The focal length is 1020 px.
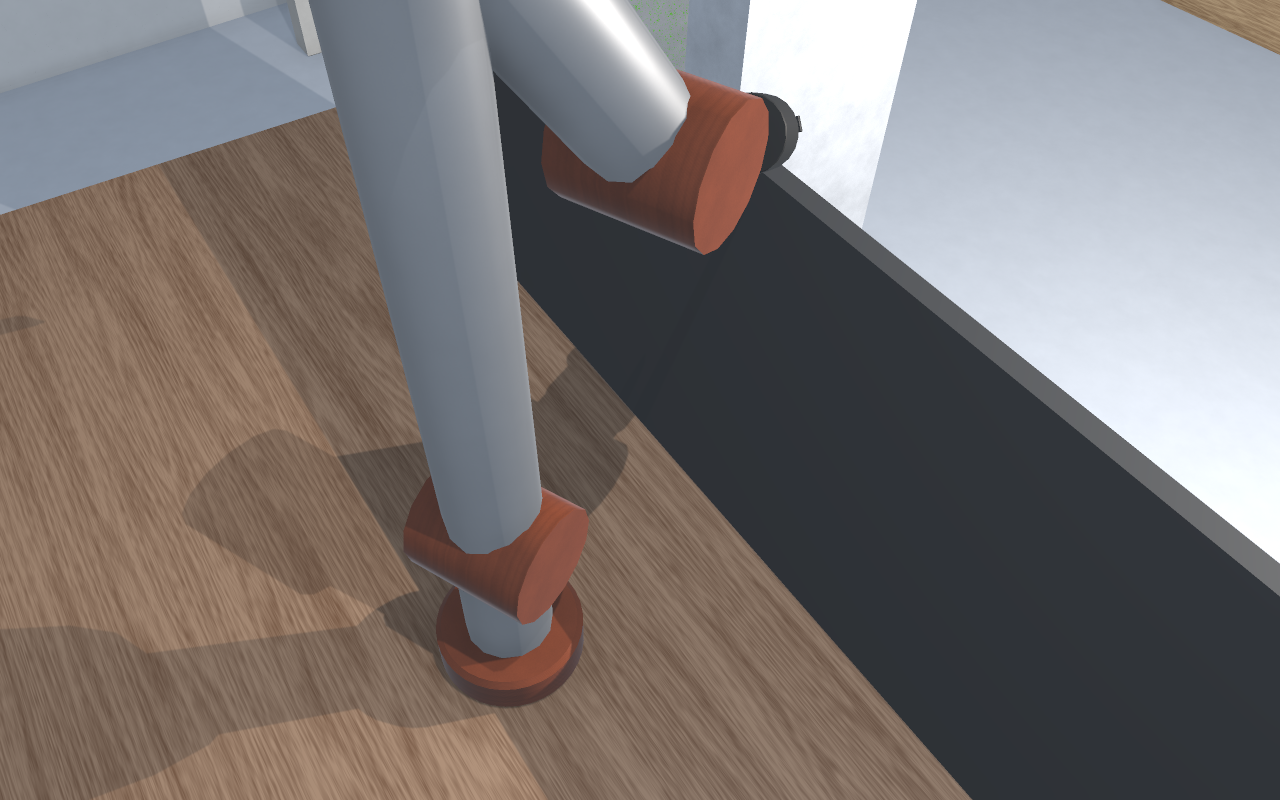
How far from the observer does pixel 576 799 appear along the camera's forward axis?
0.69 m

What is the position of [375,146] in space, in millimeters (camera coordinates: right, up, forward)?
(-101, 97, 391)

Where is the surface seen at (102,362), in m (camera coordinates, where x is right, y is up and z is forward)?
(-0.498, 0.035, 0.946)

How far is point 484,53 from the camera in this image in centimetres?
38.4

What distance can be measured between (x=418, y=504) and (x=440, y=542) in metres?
0.03

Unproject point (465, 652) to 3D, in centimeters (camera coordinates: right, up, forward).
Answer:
(-12.4, -18.0, 72.6)

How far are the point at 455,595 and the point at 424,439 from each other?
0.24 metres

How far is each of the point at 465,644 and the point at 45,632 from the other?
0.32 m

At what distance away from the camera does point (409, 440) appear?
0.90 m

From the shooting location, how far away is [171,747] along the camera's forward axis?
711 millimetres

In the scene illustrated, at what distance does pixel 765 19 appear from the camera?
4.050 ft

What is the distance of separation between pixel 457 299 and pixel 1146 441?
74.74 inches

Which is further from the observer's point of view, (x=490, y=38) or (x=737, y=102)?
(x=737, y=102)

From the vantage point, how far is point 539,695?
73.2 cm

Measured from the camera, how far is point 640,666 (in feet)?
2.49

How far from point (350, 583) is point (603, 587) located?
198 mm

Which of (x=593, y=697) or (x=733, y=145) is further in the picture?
(x=593, y=697)

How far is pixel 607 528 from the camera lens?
0.84 metres

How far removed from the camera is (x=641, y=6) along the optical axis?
2.45m

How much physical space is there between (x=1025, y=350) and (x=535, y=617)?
1.77m

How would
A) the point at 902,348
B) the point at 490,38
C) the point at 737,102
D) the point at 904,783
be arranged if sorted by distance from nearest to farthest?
the point at 490,38
the point at 737,102
the point at 904,783
the point at 902,348

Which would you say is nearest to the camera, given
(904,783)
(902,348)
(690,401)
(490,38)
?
(490,38)
